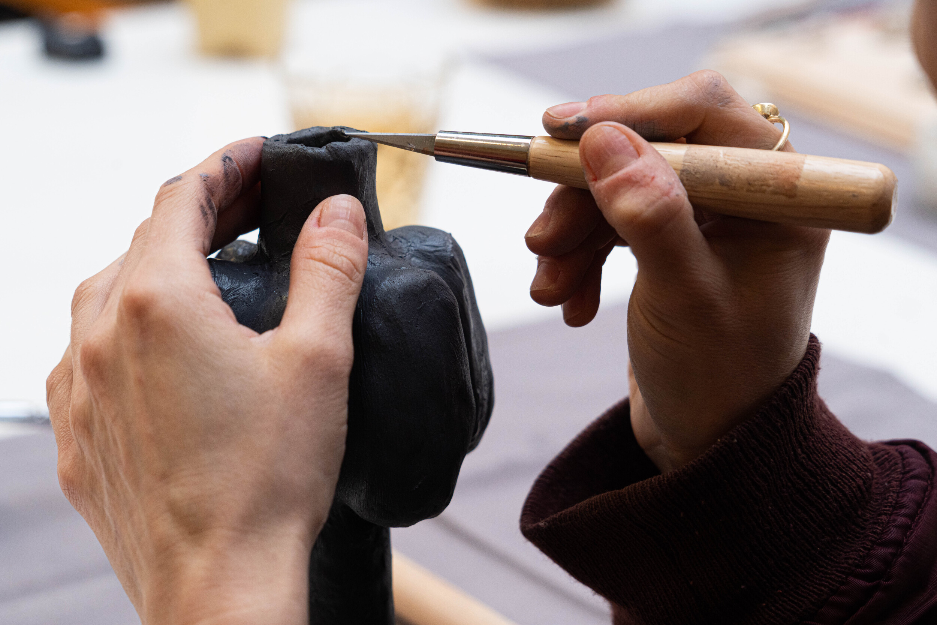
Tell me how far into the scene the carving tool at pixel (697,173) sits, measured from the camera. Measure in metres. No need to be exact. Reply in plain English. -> I'd estimate 0.30 m.
